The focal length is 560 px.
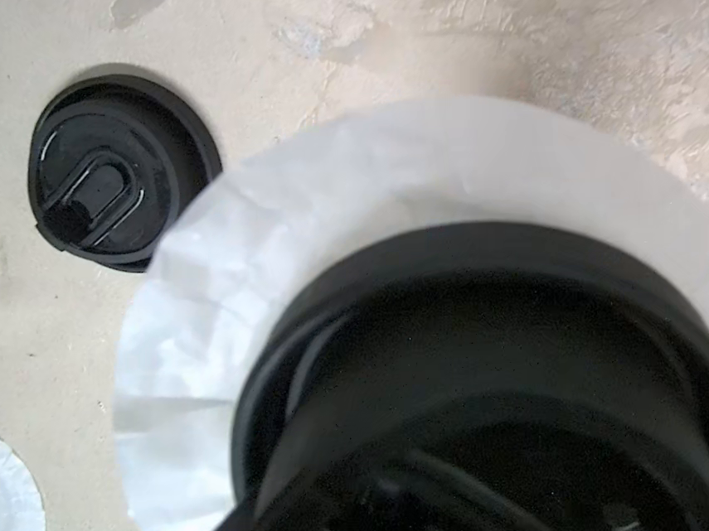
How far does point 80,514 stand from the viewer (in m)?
0.40

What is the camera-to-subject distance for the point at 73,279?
1.111 ft

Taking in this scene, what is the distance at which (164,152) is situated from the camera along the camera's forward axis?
11.06 inches

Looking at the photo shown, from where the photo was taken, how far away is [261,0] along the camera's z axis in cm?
26.0

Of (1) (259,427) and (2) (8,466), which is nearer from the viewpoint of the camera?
(1) (259,427)

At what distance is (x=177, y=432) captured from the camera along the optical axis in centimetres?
11.6

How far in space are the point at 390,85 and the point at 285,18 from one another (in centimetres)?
5.5

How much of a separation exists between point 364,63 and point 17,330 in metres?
0.23

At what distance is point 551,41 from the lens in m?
0.23

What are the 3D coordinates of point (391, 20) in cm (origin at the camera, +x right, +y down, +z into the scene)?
(1.7, -10.3, 24.6)

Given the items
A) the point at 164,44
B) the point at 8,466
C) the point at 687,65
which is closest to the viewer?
the point at 687,65

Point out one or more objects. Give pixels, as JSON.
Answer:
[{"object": "black lid", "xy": [485, 279]}]

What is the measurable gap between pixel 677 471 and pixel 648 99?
8.15 inches

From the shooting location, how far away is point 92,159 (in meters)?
0.29

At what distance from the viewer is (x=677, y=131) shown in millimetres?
225

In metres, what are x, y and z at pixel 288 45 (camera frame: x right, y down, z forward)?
(-0.029, -0.095, 0.264)

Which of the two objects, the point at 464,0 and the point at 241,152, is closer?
the point at 464,0

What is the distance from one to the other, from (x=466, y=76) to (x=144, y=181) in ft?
0.51
